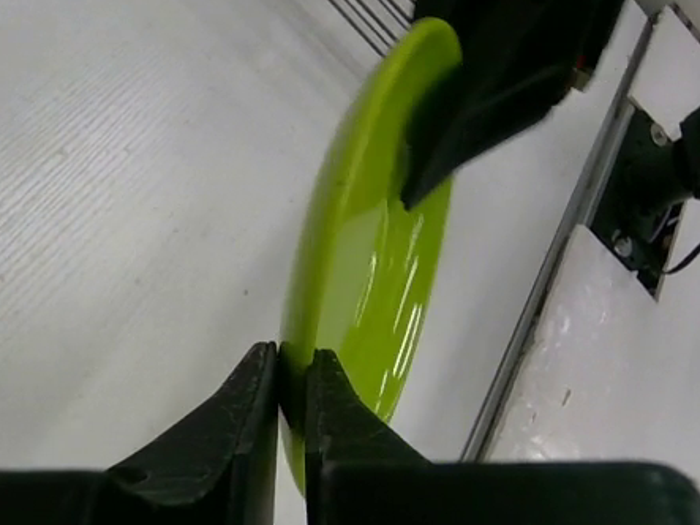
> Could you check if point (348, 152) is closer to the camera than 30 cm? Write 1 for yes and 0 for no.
1
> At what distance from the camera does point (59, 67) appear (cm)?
39.2 cm
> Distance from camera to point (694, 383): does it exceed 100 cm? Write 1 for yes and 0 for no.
0
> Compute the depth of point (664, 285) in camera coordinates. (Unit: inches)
26.6 in
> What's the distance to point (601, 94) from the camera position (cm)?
71.0 cm
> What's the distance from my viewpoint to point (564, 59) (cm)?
23.3 cm
